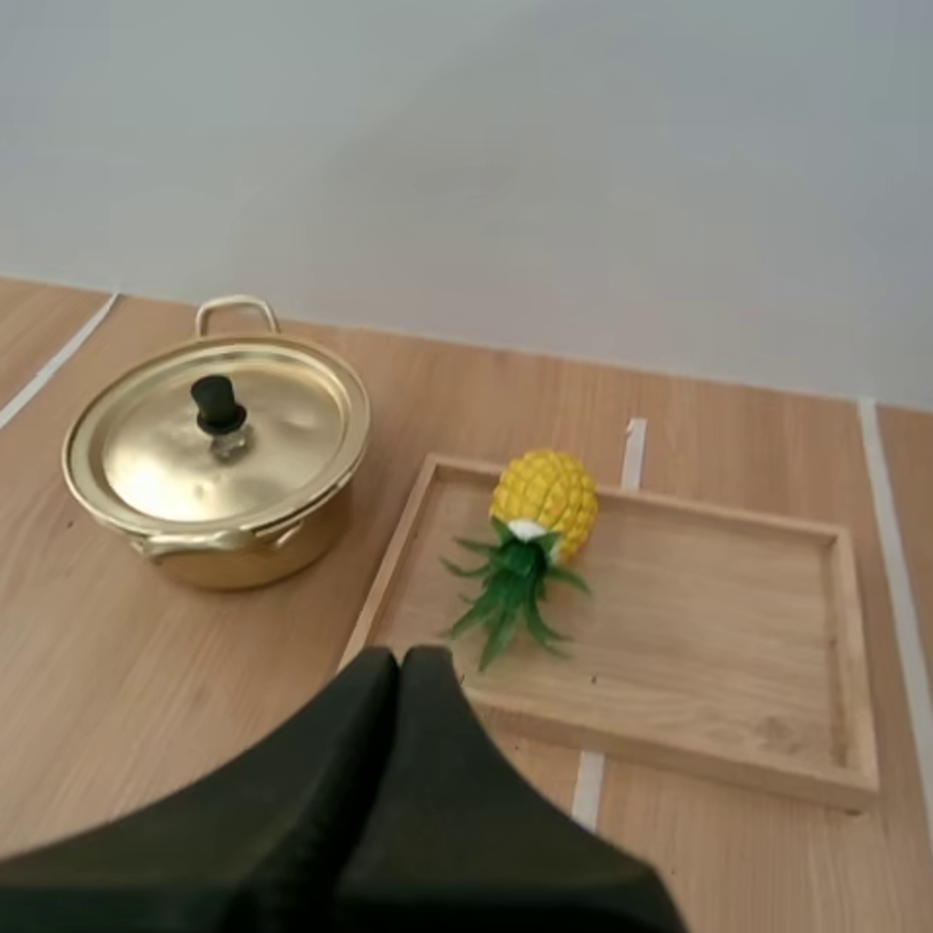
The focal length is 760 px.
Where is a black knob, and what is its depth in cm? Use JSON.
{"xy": [215, 405], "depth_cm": 41.2}
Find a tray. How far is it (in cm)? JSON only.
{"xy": [797, 666], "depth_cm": 40.0}
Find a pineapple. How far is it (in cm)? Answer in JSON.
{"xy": [541, 504], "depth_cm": 40.6}
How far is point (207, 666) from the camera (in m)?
0.408
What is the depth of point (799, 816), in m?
0.355
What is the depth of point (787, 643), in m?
0.410
